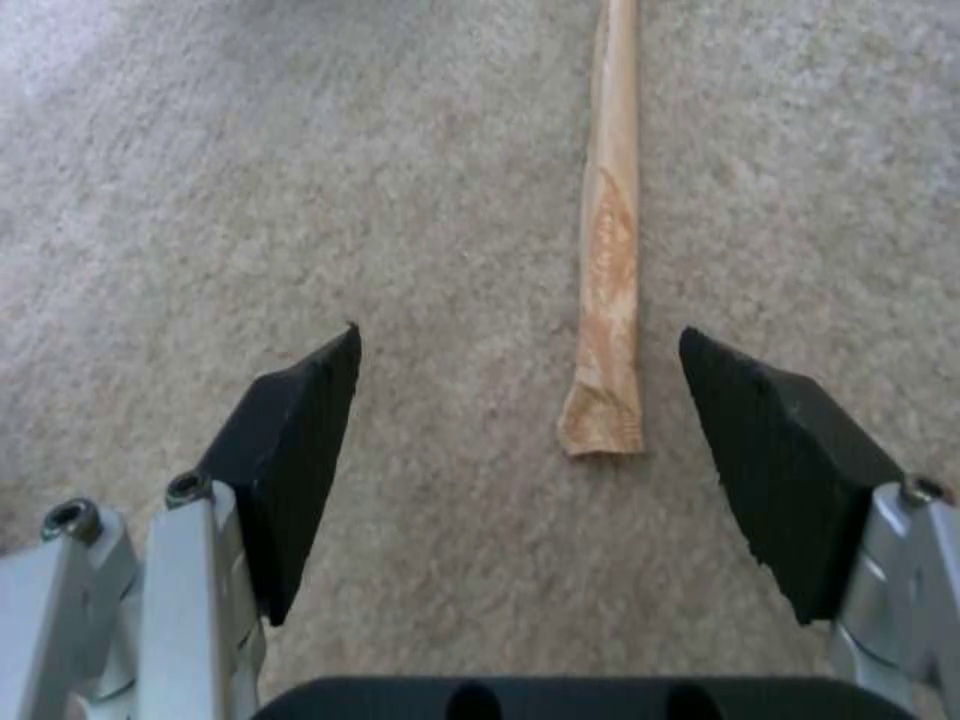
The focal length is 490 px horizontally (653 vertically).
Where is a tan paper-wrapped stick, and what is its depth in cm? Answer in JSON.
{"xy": [601, 418], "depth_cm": 12.7}
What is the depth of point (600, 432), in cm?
12.6
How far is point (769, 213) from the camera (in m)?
0.145
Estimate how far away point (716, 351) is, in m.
0.116
